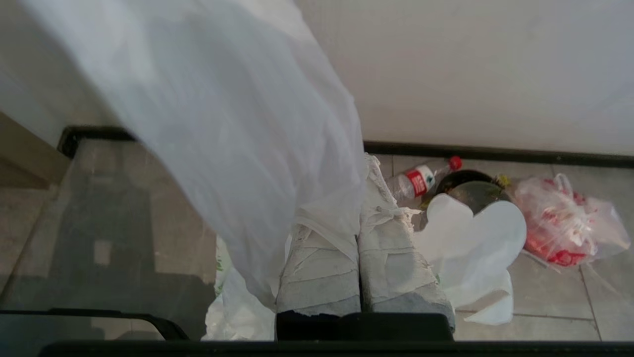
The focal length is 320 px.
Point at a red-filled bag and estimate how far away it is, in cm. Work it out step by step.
Location: (575, 234)
Endpoints: (558, 174), (582, 262)
Size in pixels = sqrt((582 - 558)^2 + (262 - 174)^2) = 91 px
Physical size ≈ 18.8 cm
Distance from the camera = focal length * physical size / size in pixels = 320 * 18.8 / 91 = 66.1 cm
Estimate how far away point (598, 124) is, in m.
0.67
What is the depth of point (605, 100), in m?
0.61
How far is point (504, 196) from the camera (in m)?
0.68
